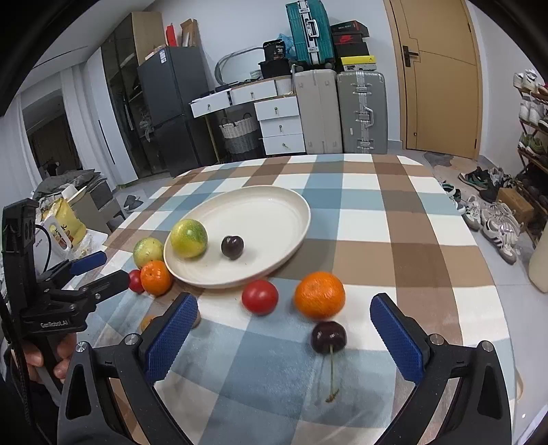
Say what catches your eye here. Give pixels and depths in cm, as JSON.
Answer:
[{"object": "stemmed cherry", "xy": [329, 337], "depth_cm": 13.6}, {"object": "dark cherry", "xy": [232, 246], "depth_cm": 23.2}, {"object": "white plate", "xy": [274, 209], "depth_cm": 30.6}, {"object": "yellow-green passion fruit", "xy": [188, 238], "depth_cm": 23.1}, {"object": "tomato", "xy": [259, 296], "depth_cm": 16.9}]

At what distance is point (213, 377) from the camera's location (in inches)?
5.46

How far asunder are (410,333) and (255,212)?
269 millimetres

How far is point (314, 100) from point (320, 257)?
147.9cm

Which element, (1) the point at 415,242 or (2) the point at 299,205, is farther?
(2) the point at 299,205

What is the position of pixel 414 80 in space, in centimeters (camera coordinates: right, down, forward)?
(116.8, -141.1, 121.5)

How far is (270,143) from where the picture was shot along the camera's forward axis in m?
1.634

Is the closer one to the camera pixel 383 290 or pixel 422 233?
pixel 383 290

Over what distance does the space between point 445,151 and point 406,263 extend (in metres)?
2.202

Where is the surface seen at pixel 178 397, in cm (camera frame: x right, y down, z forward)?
(-9.0, 13.6, 12.3)

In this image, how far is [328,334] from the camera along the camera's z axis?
137mm

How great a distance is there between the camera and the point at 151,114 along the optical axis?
1.659 m

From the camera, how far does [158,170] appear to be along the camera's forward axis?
2.289 metres

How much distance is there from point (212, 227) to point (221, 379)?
0.218 m

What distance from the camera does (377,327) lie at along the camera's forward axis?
98mm

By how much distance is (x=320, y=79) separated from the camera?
45.69 inches

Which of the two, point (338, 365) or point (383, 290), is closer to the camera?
point (338, 365)

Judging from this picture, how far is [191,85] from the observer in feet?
5.080
